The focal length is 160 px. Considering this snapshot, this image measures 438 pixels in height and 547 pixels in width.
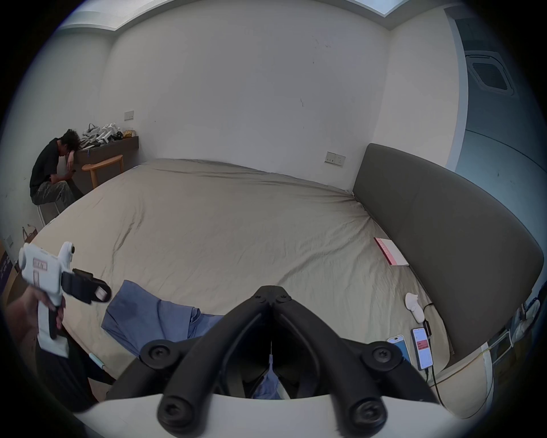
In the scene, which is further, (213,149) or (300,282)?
(213,149)

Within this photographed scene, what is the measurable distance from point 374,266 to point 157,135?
6.504 feet

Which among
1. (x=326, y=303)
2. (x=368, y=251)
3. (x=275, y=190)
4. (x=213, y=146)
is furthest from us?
(x=213, y=146)

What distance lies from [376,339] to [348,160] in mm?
1356

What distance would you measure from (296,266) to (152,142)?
1.756 meters

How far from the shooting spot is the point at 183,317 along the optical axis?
0.301 meters

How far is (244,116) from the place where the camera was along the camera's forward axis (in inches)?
44.97

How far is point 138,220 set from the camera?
53.5 centimetres

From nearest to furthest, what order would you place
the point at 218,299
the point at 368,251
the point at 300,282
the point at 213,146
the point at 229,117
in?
1. the point at 218,299
2. the point at 300,282
3. the point at 368,251
4. the point at 229,117
5. the point at 213,146

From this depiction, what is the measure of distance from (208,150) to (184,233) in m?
1.035

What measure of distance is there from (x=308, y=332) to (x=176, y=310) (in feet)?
1.307

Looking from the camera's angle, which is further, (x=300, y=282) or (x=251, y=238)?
(x=251, y=238)

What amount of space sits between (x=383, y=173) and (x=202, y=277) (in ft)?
3.953

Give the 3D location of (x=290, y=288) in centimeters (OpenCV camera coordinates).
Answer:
(4.9, 20.5, 44.7)

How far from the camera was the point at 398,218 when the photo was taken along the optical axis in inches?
29.48

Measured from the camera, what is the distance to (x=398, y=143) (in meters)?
0.835

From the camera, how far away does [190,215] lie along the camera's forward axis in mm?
651

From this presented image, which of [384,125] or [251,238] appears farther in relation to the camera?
[384,125]

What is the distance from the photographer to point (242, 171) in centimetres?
124.7

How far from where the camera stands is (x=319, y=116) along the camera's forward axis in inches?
44.07

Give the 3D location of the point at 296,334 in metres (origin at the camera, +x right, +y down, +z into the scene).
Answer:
(0.011, 0.053, 0.061)

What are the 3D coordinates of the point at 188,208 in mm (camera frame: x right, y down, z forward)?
(-401, -51, 691)

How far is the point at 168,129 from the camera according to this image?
1.170 meters
